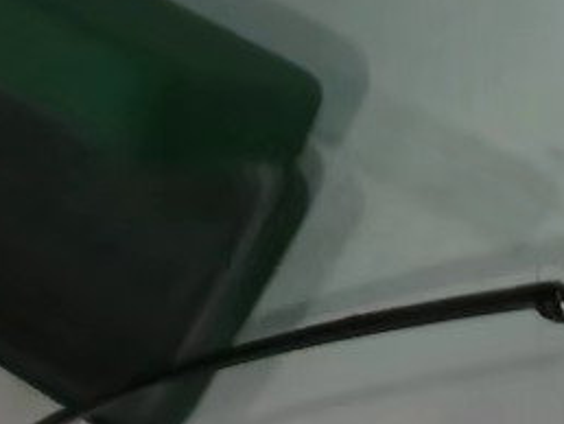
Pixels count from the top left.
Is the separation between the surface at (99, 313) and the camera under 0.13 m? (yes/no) no
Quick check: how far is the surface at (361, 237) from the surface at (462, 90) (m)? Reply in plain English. Going straight from the surface at (361, 237) to the surface at (462, 90) covers 0.038 m.
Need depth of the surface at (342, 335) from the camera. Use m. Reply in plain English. The distance from the camera to the surface at (342, 335) is 0.272 m.
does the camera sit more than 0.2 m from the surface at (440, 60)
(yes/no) yes
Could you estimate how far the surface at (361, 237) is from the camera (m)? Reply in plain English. The distance between the lens and the surface at (361, 237) is 0.275 m.
